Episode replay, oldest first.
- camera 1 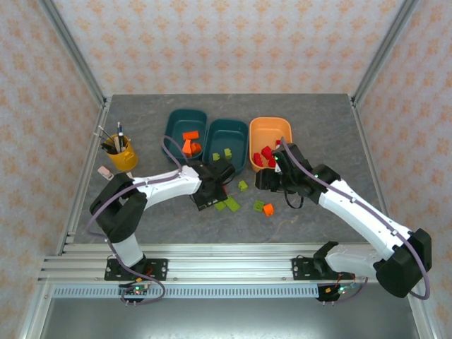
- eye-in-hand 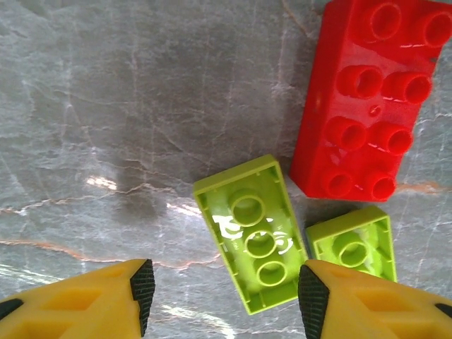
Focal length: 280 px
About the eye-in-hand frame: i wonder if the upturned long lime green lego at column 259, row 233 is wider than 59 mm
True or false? false
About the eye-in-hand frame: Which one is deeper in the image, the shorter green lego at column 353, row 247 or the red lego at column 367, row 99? shorter green lego
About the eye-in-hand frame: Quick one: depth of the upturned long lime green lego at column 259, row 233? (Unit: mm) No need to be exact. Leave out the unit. 111
